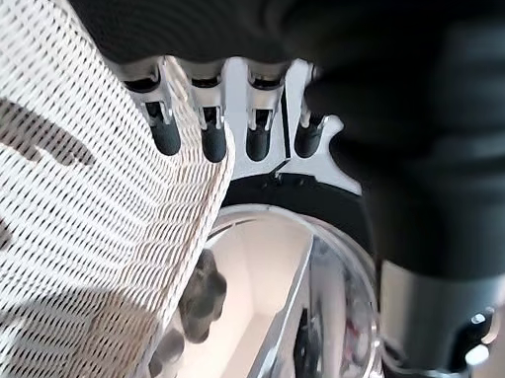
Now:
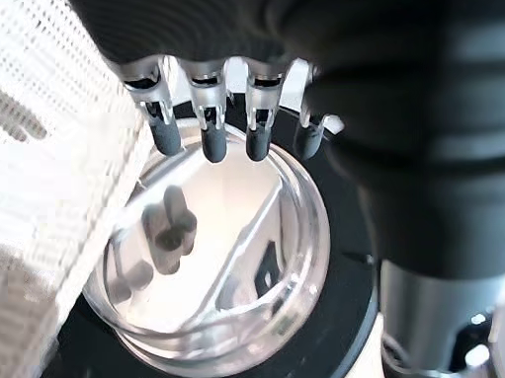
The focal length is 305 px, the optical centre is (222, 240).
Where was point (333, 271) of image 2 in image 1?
hidden
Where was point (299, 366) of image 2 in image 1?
out of view
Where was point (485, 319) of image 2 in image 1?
on the gripper
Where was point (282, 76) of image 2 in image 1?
on the gripper
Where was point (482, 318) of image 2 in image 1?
on the gripper
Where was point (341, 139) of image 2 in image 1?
on the gripper
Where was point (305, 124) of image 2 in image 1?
on the gripper
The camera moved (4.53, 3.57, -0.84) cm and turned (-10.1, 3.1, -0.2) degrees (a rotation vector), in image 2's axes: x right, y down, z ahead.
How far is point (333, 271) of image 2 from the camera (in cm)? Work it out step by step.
In image 1: hidden, so can't triangulate
Depth ≈ 32.3 cm
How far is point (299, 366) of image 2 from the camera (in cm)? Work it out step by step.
In image 1: out of view, so can't triangulate
Depth ≈ 30.2 cm
